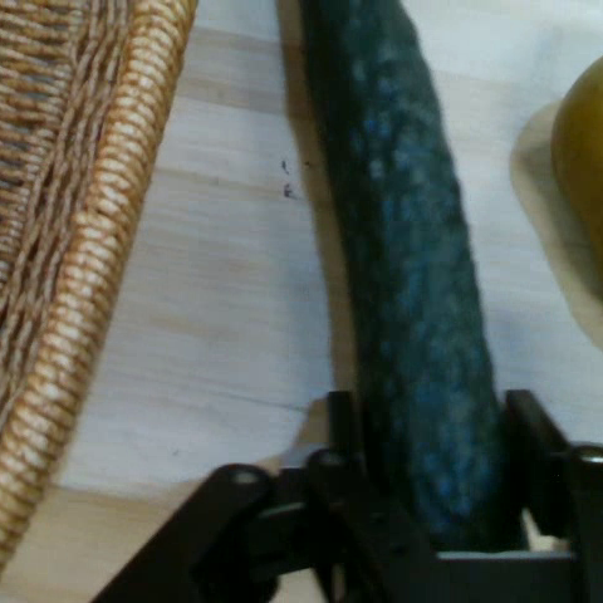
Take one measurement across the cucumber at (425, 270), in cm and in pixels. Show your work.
True size ~ 2.8 cm
Edge pixels: (349, 285), (471, 262)
Size in the image = sqrt((471 - 349)**2 + (285 - 262)**2) = 124 px
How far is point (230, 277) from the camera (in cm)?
21.8
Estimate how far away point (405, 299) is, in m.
0.164
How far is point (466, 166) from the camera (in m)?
0.229
